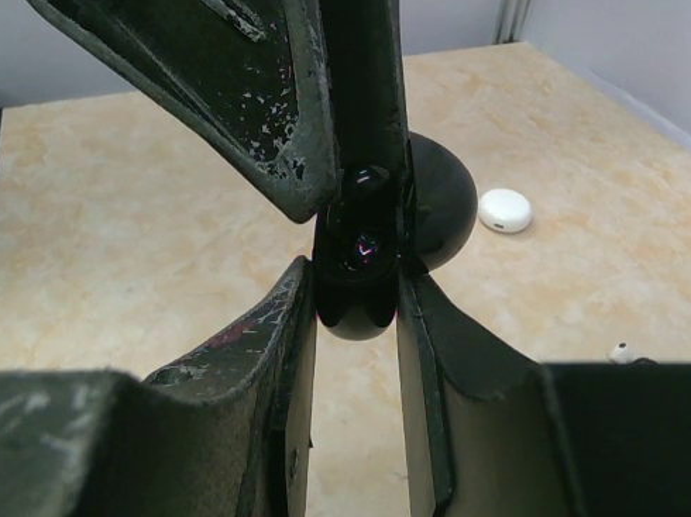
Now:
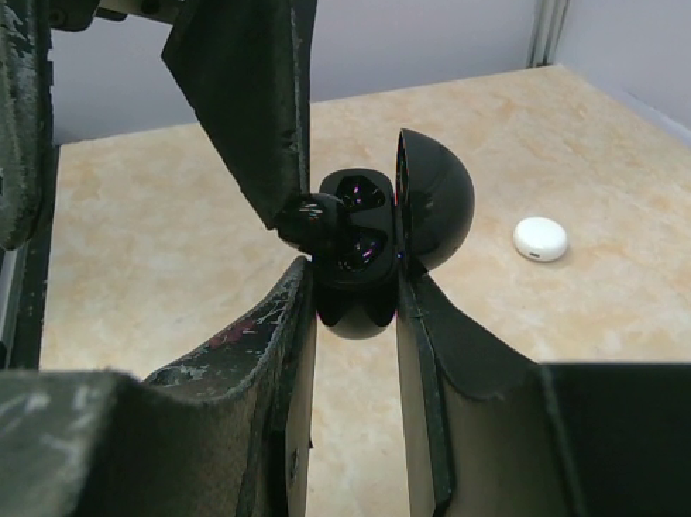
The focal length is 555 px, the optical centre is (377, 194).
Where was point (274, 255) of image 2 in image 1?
[232, 224]
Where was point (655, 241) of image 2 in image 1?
[617, 214]
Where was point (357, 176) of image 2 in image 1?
moved
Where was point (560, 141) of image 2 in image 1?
[525, 116]
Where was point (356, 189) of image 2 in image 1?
moved
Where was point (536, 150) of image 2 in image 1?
[501, 124]
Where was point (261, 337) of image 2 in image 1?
on the gripper
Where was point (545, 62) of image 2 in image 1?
[511, 37]
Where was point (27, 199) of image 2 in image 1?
moved
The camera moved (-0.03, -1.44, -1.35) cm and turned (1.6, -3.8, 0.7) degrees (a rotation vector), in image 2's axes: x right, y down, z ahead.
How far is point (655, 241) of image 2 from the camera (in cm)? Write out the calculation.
In image 1: (617, 214)
Lens distortion: small
With the camera's turn undone = (617, 214) rotated by (-1.6, 3.8, -0.7) degrees = (663, 227)
Disparity in y = 227 - 241 = -14 px
Pixels from centre = 227 - 194 = 33 px
Depth = (focal length × move down - pixels from centre × move ahead) / disparity = (555 × (-1.44) - 33 × (-1.35)) / (-14) = (-799.2 - (-44.55)) / (-14) = -754.65 / (-14) = 53.9 cm
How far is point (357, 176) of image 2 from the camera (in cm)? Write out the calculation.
In image 1: it moved, so can't triangulate
Depth by eye ≈ 15.2 cm
